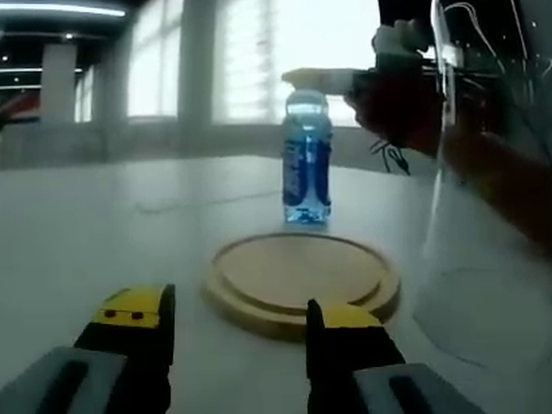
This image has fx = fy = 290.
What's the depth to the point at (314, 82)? around 0.345 m
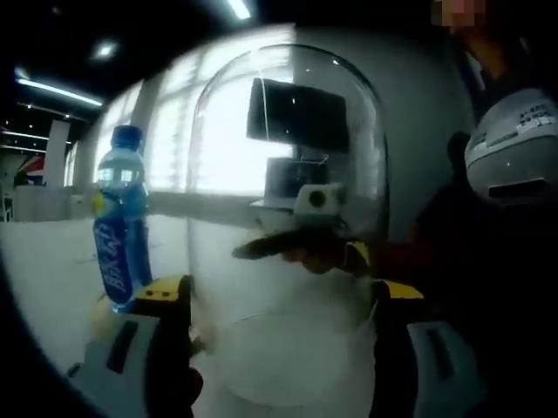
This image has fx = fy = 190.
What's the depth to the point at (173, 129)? around 1.498 m
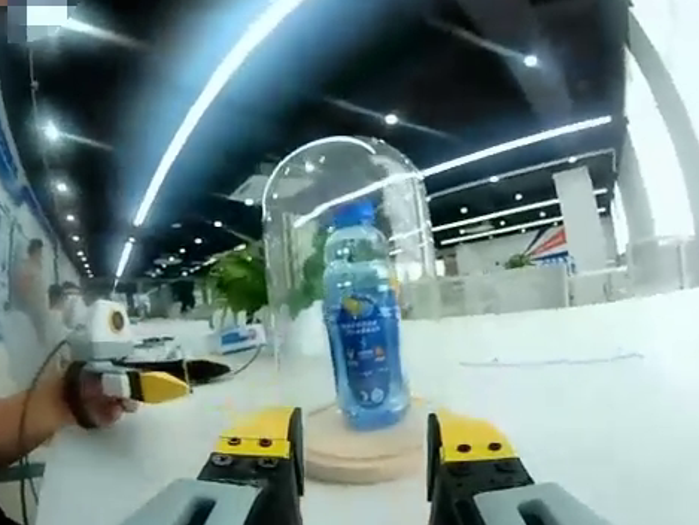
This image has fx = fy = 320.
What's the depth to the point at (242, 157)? around 3.286 m
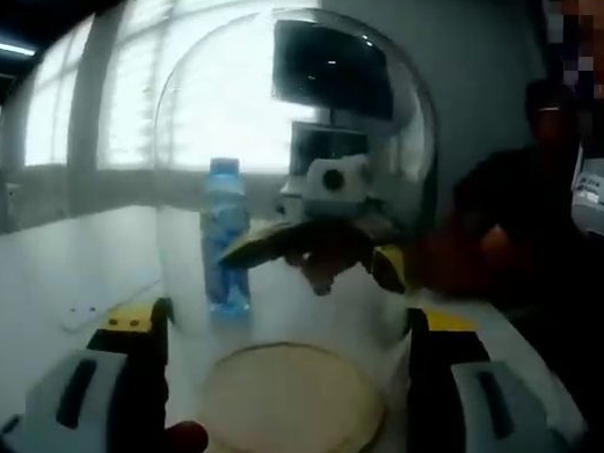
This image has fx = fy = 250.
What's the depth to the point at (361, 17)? around 1.054 m
